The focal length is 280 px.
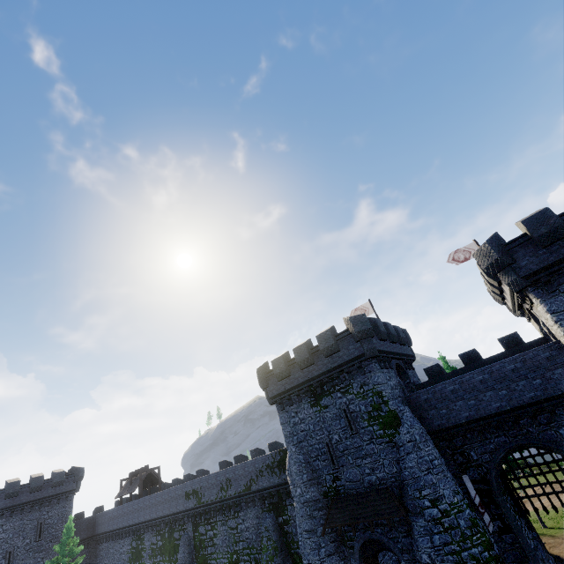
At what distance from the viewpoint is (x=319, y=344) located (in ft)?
72.7

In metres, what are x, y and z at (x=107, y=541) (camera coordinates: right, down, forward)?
(-25.70, 38.14, 41.44)

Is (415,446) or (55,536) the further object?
(55,536)

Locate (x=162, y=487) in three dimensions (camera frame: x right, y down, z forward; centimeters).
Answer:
(-1788, 3081, 4222)

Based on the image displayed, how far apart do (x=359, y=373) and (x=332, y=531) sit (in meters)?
10.6

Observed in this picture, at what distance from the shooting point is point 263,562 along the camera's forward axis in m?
23.5

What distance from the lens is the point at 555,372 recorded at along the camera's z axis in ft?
53.4

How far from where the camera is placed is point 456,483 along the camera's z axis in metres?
16.8

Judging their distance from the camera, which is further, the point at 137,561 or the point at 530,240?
the point at 137,561

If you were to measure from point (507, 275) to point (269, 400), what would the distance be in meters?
19.5

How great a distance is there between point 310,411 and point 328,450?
2.95 metres

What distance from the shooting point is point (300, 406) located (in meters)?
23.0

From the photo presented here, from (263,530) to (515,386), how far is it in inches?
923

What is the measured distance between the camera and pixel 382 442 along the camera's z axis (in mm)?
18609

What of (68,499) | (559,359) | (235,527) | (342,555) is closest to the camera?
(559,359)

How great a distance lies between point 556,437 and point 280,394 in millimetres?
17644

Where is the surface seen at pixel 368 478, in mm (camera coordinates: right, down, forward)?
(5728, 12939, 18609)

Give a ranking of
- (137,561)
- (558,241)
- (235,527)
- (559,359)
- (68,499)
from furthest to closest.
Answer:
(68,499) > (137,561) > (235,527) > (559,359) > (558,241)

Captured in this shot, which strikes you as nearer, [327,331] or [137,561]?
[327,331]

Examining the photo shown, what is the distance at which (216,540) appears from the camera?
29.0 meters

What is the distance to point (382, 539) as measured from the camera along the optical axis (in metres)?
17.2

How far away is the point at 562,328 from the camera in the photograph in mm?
14625

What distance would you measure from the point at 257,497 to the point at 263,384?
1148 centimetres
